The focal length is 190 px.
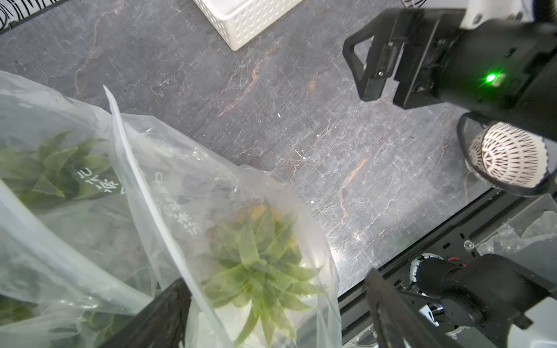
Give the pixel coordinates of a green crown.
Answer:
(259, 265)

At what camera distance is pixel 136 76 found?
0.364 metres

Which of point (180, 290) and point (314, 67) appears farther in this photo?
point (314, 67)

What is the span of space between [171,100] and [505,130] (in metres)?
0.587

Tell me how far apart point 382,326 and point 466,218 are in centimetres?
42.2

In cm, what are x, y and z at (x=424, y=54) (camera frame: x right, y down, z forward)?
(11.3, -8.7, 14.8)

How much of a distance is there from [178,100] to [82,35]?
218 mm

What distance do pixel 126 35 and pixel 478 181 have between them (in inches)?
28.56

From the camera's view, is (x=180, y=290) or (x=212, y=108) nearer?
(x=180, y=290)

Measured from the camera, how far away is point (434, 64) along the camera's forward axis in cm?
15.8

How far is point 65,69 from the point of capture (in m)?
0.359

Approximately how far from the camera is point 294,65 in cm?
38.0

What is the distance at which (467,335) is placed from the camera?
34.4 cm

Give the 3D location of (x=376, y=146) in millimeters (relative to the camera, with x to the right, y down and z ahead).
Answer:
(192, -53, 372)

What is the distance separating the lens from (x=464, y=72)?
5.76 inches

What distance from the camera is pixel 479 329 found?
23.4 centimetres

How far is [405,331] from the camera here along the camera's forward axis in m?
0.067

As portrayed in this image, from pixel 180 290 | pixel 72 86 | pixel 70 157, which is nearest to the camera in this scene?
pixel 180 290
